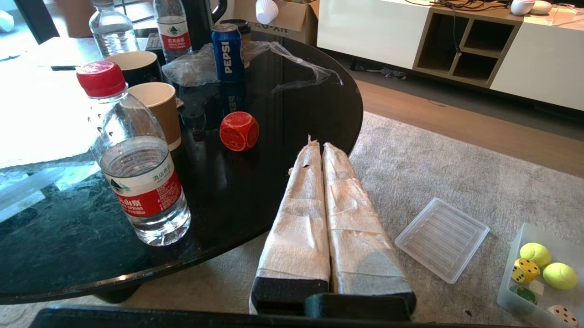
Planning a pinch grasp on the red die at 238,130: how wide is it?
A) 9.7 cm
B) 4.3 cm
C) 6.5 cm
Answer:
C) 6.5 cm
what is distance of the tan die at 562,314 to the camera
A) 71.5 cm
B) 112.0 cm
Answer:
A) 71.5 cm
